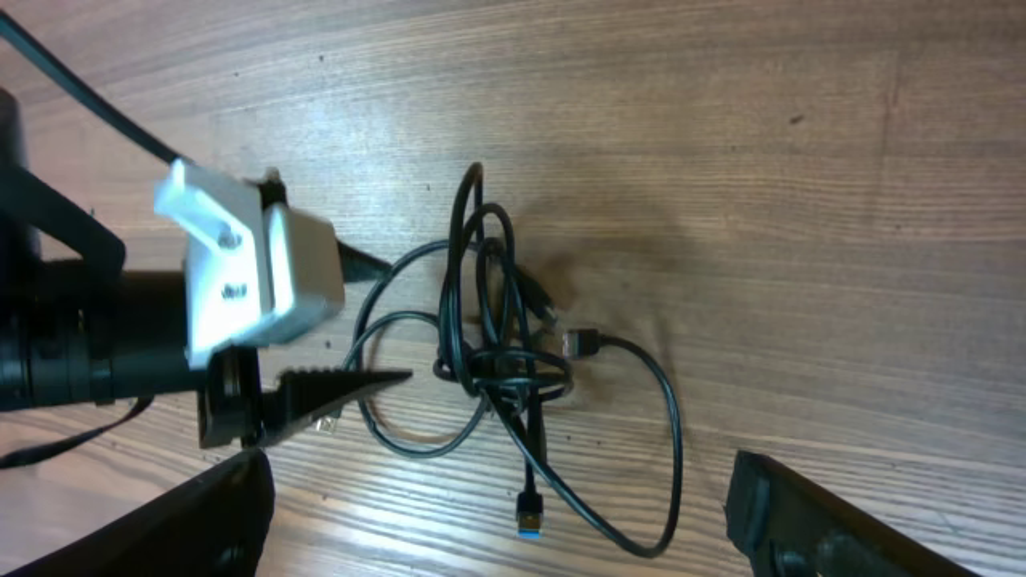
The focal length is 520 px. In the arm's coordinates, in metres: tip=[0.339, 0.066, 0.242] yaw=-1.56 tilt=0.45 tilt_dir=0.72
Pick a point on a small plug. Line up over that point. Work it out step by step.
Small plug: pixel (529, 499)
Going straight down, the gripper lands at: (628, 307)
Offset right in the picture: about -0.045 m
Offset up in the picture: about -0.100 m
Picture right, in the arm's axes = (cos(yaw), sin(yaw)) = (cos(-1.56), sin(-1.56)) = (0.011, -1.000)
Picture up, in the arm's axes = (-sin(yaw), cos(yaw)) = (1.000, 0.011)
Move = offset right * picture right + offset up * picture up = -0.045 * (0.011, -1.000) + (-0.100) * (1.000, 0.011) = (-0.100, 0.044) m
Target = tip + move = (0.339, 0.066) + (-0.100, 0.044) = (0.239, 0.110) m
Distance to move = sqrt((-0.100)^2 + 0.044^2) = 0.109 m
Lined up already (within 0.02 m)? 0.109 >= 0.02, so no
